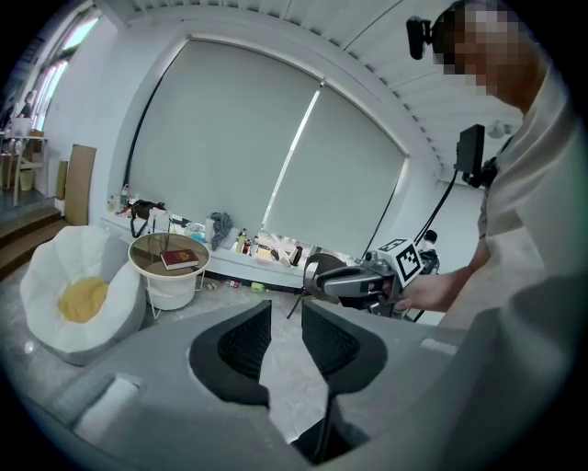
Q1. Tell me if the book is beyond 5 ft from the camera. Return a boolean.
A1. false

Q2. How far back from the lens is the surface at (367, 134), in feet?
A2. Around 5.0 ft.

